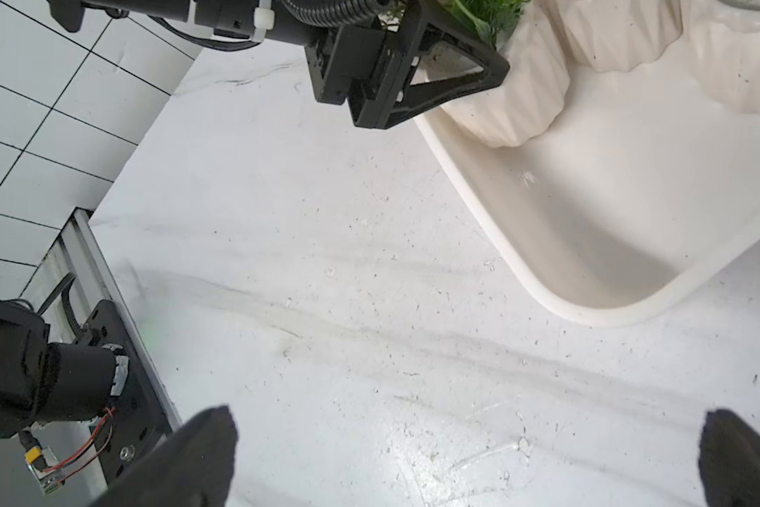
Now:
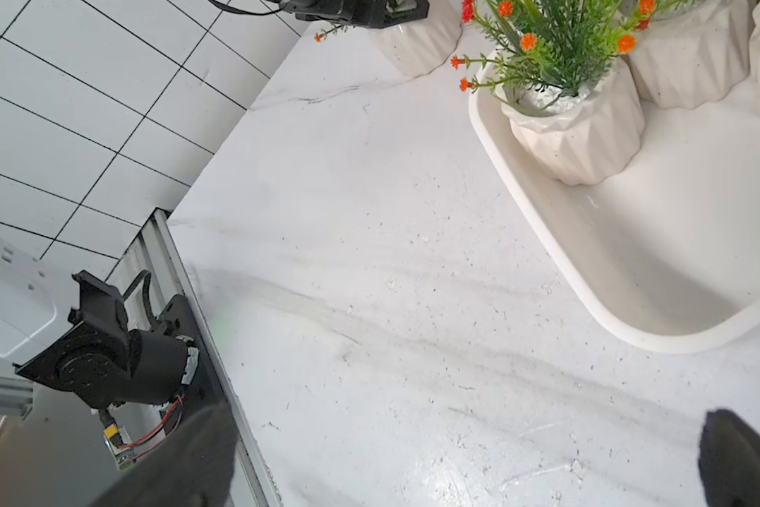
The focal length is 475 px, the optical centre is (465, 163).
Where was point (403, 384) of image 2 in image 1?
[346, 376]
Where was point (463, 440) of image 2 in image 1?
[410, 429]
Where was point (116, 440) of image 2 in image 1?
[39, 464]
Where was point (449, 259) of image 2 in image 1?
[389, 242]
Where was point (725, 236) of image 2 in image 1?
[663, 200]
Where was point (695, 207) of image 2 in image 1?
[633, 171]
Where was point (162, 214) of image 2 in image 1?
[83, 214]
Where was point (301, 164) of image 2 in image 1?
[231, 151]
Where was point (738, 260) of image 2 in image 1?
[676, 223]
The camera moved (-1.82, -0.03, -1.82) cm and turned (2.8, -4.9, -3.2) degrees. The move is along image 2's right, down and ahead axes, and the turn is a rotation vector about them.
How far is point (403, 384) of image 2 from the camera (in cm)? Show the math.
In image 1: (346, 376)
Lens distortion: small, but non-square pixels can throw off triangulation
Estimated depth ≈ 37.0 cm
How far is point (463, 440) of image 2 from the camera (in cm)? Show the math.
In image 1: (410, 429)
Lens distortion: small, but non-square pixels can throw off triangulation
Estimated depth ≈ 32.5 cm
